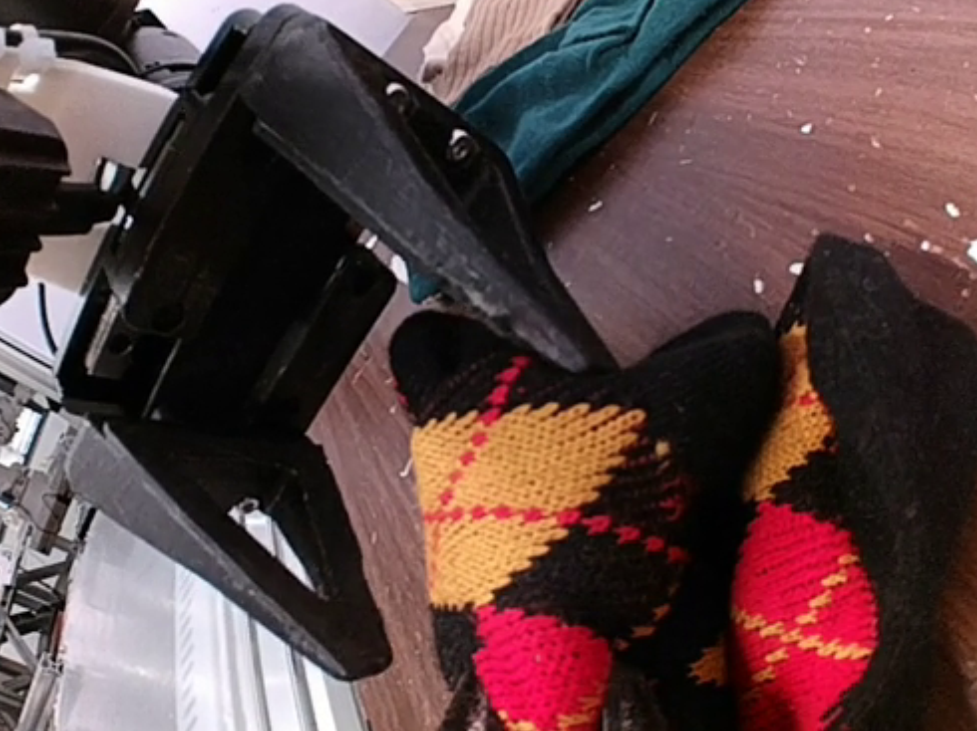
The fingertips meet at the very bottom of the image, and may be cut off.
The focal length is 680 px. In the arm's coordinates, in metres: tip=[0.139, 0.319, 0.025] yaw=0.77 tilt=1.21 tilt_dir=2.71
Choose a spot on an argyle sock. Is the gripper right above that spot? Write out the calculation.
Argyle sock: at (862, 479)
Where the gripper would land: (672, 707)
Error right in the picture ≈ 0.048 m
Error up in the picture ≈ 0.025 m
Picture right, in the arm's axes = (cos(yaw), sin(yaw)) = (cos(0.77), sin(0.77)) = (0.718, 0.696)
Picture up, in the arm's axes = (-sin(yaw), cos(yaw)) = (-0.696, 0.718)
Move = error right · picture right + error up · picture up = 0.048 · (0.718, 0.696) + 0.025 · (-0.696, 0.718) = (0.017, 0.051) m
Target = tip + move = (0.139, 0.319) + (0.017, 0.051) = (0.156, 0.370) m
Distance to move = √(0.017² + 0.051²) = 0.054 m
Lined up (within 0.02 m)? 0.054 ≥ 0.02, so no
